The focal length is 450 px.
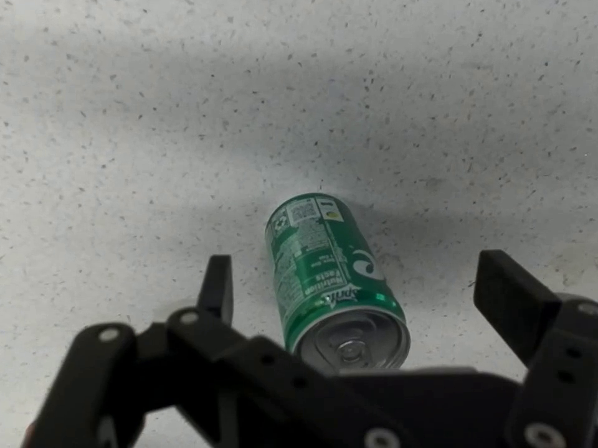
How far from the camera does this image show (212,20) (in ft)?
0.712

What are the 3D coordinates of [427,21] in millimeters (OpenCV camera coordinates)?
(65, -104, 236)

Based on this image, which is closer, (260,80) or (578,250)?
(260,80)

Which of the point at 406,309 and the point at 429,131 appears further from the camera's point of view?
the point at 406,309

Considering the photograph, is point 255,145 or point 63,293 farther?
point 63,293

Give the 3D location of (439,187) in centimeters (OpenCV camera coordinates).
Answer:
(8.8, -2.3, 29.2)

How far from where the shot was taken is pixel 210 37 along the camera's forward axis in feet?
0.724

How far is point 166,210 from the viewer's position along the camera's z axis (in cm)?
26.7

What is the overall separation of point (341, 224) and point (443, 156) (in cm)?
8.4

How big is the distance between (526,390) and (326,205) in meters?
0.187

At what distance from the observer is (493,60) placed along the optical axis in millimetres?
254

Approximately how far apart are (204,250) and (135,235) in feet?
0.142

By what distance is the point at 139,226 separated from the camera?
270 millimetres

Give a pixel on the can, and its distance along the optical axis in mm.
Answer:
(329,267), 214 mm

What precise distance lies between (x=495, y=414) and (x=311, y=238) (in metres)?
0.155

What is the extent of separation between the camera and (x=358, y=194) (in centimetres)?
28.5

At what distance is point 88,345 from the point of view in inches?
3.90

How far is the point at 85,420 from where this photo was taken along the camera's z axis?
0.078m
